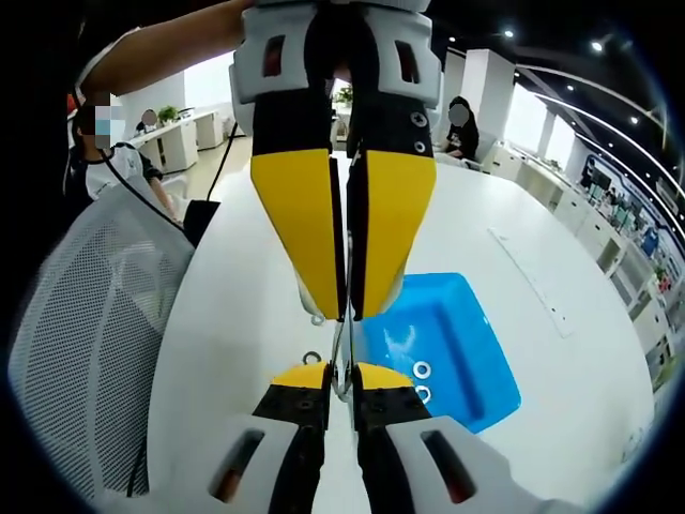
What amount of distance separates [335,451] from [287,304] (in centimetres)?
16.6

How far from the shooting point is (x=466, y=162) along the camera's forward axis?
1.72 metres

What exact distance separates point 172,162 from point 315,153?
12.133 feet

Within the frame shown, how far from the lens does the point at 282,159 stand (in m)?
0.05

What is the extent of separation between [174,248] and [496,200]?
0.81 meters

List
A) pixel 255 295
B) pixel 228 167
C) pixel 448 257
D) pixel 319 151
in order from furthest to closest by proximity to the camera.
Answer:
pixel 228 167 → pixel 448 257 → pixel 255 295 → pixel 319 151

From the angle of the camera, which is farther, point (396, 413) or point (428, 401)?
point (428, 401)

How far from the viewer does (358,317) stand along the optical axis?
0.219 feet

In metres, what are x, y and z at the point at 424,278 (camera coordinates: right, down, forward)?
(0.085, 0.019, 0.231)

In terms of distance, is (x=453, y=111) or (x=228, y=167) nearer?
(x=453, y=111)

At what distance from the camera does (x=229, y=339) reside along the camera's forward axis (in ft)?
0.68

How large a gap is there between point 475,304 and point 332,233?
0.21 meters

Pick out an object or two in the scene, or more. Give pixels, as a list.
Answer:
- thin metal tweezers [339, 354]

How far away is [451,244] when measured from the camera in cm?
36.9

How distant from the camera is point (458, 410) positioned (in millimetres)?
167

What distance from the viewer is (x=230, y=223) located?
0.36m

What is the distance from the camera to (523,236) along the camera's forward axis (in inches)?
17.36

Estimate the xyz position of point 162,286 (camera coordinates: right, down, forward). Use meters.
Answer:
(-0.247, 0.034, 0.231)
